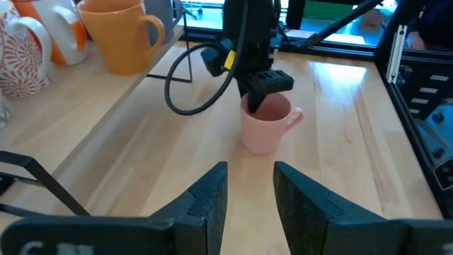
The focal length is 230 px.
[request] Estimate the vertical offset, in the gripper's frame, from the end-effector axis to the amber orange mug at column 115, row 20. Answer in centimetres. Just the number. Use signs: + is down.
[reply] -9.0
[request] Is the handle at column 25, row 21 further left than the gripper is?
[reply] Yes.
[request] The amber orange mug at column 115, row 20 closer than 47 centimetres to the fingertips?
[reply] Yes.
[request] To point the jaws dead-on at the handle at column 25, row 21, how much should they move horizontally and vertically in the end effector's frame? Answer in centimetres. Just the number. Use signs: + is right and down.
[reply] -25.8, -8.5
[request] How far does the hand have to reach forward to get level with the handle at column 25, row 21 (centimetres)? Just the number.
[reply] 20.7
